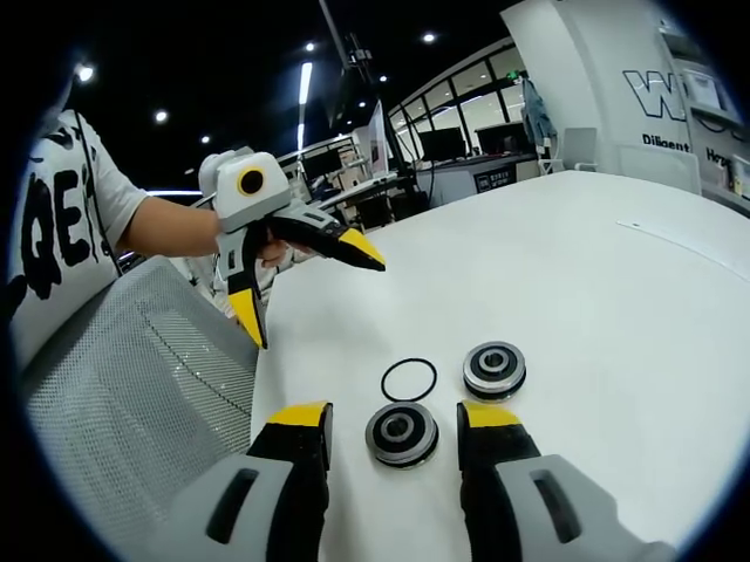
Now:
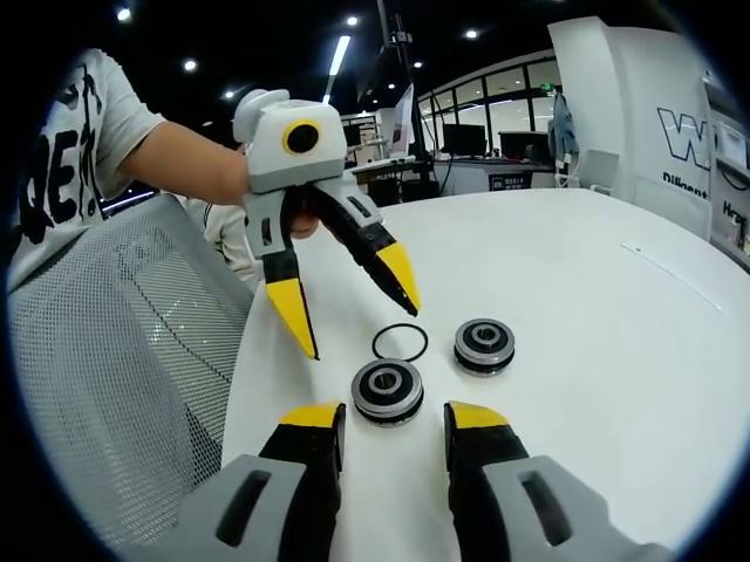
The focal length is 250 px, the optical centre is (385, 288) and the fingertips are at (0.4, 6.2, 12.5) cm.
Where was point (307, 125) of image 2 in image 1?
[253, 171]
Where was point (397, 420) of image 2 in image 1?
[413, 463]
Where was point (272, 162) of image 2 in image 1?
[233, 205]
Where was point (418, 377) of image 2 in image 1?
[430, 417]
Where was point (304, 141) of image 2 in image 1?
[253, 183]
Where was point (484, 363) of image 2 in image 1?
[496, 391]
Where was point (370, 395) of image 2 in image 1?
[385, 443]
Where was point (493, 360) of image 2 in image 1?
[505, 386]
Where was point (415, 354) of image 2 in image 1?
[425, 390]
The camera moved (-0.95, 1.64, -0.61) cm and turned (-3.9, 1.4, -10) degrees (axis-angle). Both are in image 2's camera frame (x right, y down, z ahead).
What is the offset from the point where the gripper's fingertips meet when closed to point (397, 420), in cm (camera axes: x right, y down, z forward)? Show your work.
Match in image 1: (413, 463)
Lens distortion: too large to triangulate
Estimated depth ≈ 12.8 cm
Right of the camera ≈ 0.7 cm
Down from the camera ≈ 7.5 cm
From the fingertips = (right, down, depth) - fingertips = (0.7, 7.5, 12.8) - (0.4, 6.2, 12.5) = (0.3, 1.3, 0.3) cm
Would the fingertips close on that exact spot? maybe
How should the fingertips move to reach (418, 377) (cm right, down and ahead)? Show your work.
Match in image 1: (430, 417)
Lens distortion: too large to triangulate
Estimated depth ≈ 14.0 cm
Right of the camera ≈ 2.0 cm
Down from the camera ≈ 5.3 cm
From the fingertips = (right, down, depth) - fingertips = (2.0, 5.3, 14.0) - (0.4, 6.2, 12.5) = (1.6, -0.9, 1.5) cm
Would the fingertips close on that exact spot? maybe
